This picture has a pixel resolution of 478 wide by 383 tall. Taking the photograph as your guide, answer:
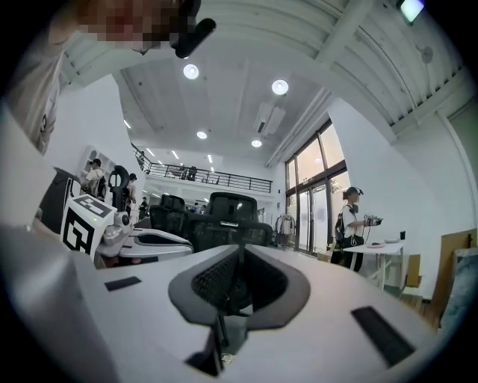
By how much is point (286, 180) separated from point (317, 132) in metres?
2.75

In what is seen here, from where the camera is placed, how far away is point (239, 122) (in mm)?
4867

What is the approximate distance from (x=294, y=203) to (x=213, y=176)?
4449 mm

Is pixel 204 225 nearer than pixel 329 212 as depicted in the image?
Yes

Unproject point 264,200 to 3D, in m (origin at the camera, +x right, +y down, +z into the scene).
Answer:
(1.217, 0.535, 6.085)

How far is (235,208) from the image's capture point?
1.919ft

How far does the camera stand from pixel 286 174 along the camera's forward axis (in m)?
5.69

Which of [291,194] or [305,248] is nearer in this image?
[305,248]

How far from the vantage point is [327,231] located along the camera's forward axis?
266.5 cm

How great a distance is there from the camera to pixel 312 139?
380.0cm

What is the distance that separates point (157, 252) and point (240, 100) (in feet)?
17.21

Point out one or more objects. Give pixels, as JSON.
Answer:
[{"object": "person", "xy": [351, 225]}]

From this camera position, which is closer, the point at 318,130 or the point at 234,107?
the point at 318,130

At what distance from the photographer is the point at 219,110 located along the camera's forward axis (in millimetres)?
4332

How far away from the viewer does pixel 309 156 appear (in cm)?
398.9

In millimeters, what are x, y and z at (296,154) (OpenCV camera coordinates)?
(2598, -1723, 4895)

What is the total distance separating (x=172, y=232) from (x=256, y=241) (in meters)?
1.07

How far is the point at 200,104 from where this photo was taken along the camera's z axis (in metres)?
4.06
